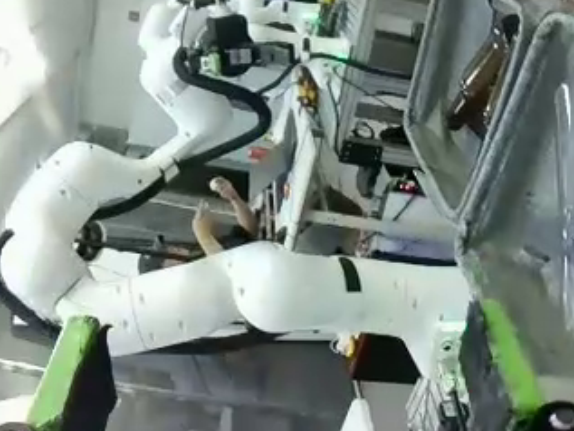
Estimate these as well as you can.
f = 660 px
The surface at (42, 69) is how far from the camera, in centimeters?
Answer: Roughly 399.0 cm.
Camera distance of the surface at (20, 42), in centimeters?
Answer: Roughly 359.8 cm.
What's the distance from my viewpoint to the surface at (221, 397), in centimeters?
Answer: Roughly 368.7 cm.
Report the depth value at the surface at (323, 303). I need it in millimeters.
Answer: Roughly 898 mm.
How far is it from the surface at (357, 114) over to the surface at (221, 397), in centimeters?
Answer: Roughly 195.9 cm.
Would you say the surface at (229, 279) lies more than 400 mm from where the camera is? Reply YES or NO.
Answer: YES.
